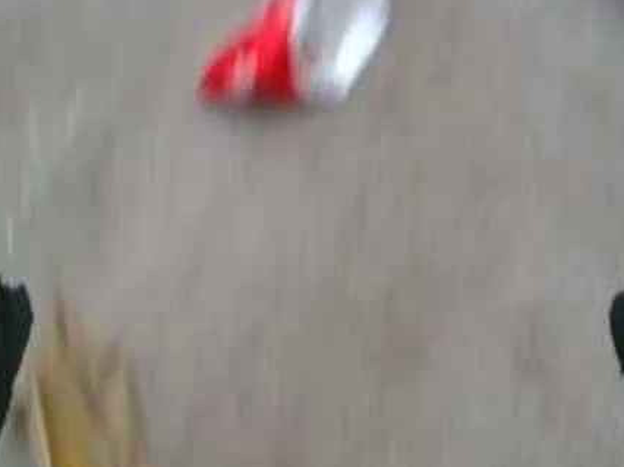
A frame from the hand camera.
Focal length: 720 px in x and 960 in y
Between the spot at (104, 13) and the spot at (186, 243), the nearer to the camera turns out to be the spot at (186, 243).
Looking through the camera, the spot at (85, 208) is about 0.454 m away.
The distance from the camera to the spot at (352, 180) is 0.462 m.
